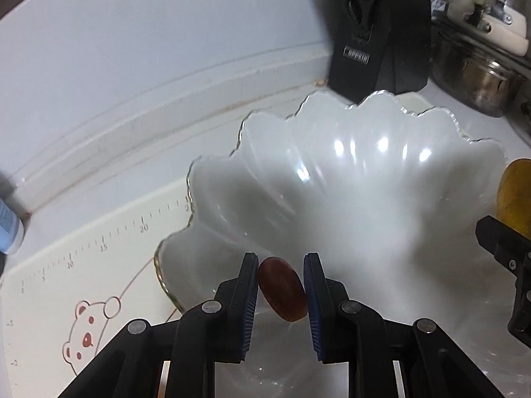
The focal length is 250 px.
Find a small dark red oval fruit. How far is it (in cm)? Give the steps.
Pixel: (280, 285)
Edge pixels: (265, 297), (300, 280)
Apparent size = sqrt((300 - 265)**2 + (297 - 280)**2) = 39 px
True size ~ 1.8 cm
Depth = focal length * true size / apparent size = 250 * 1.8 / 39 = 11.5 cm
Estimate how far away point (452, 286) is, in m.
0.15
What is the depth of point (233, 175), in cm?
17.0
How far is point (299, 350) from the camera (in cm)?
13.4
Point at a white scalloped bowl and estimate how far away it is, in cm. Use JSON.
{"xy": [379, 187], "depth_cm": 20.8}
